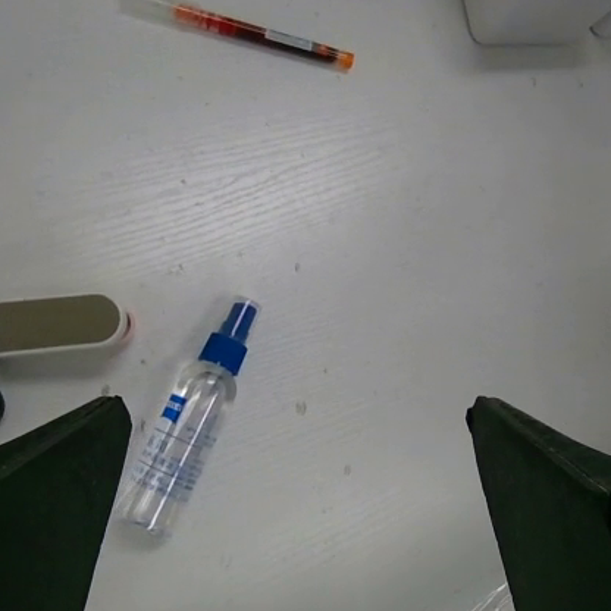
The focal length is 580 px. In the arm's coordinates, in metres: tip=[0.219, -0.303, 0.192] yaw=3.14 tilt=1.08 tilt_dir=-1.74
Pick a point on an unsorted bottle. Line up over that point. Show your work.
Unsorted bottle: at (165, 473)
Spot straight below the gripper: (219, 425)
Error right in the image ≈ -0.027 m
Error up in the image ≈ -0.024 m
Image right, in the arm's axes = (cos(yaw), sin(yaw)) = (cos(3.14), sin(3.14)) = (-1.000, 0.002)
Image up, in the arm's axes = (-sin(yaw), cos(yaw)) = (-0.002, -1.000)
Move = error right × image right + error up × image up = -0.027 × (-1.000, 0.002) + (-0.024) × (-0.002, -1.000) = (0.027, 0.024) m
Goal = tip + move = (0.219, -0.303) + (0.027, 0.024) = (0.246, -0.279) m
Length of the move = √(0.027² + 0.024²) = 0.036 m
Lined up before the move (within 0.02 m)? 0.036 ≥ 0.02, so no
